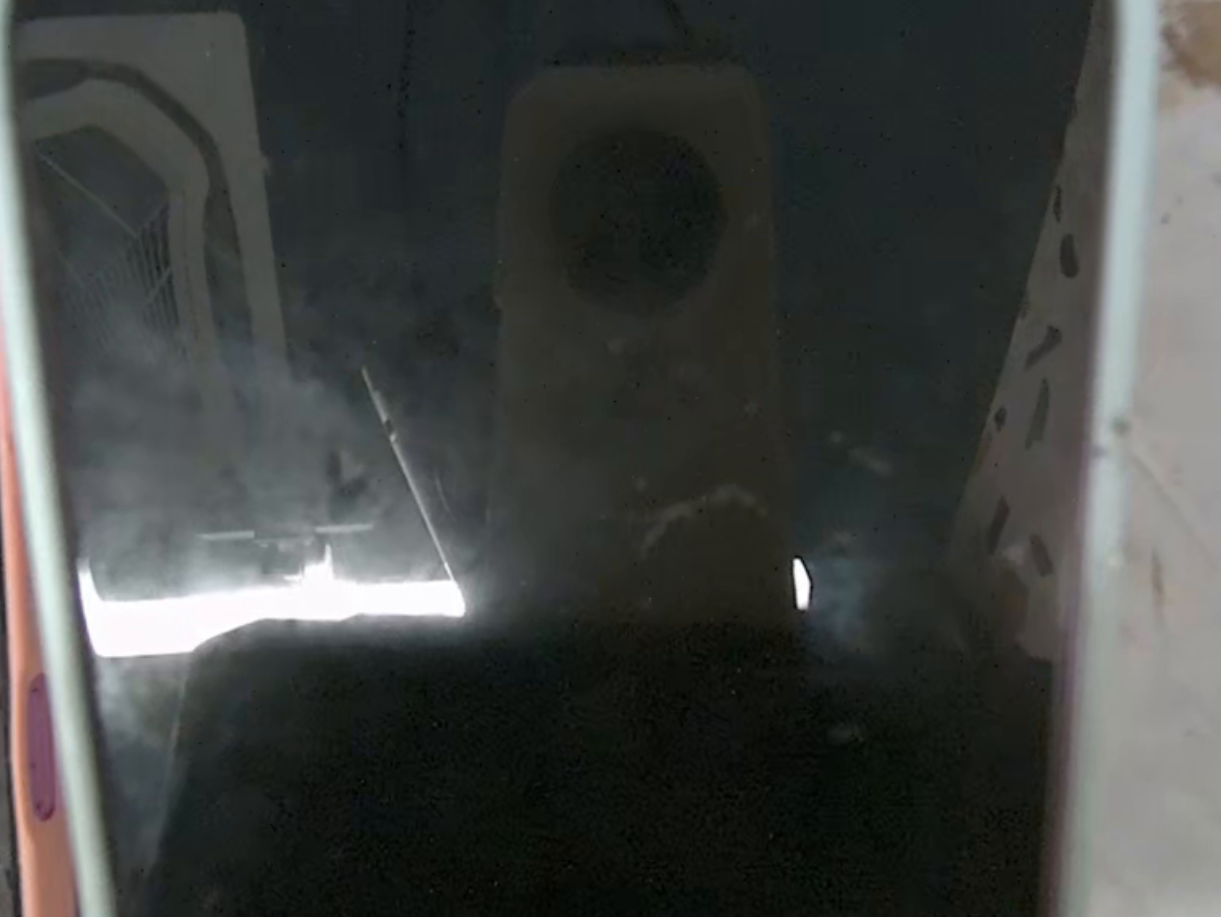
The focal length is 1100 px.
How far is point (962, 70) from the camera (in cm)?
6.8
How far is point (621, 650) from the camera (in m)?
0.078
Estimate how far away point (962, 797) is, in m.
0.078
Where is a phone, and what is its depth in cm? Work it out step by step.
Position in the image: (573, 373)
Edge pixels: (49, 638), (1094, 631)
Apparent size = sqrt((1094 - 49)**2 + (638 - 631)**2) = 1045 px
Real size ~ 7.3 cm
Distance = focal length * real size / apparent size = 1100 * 7.3 / 1045 = 7.7 cm
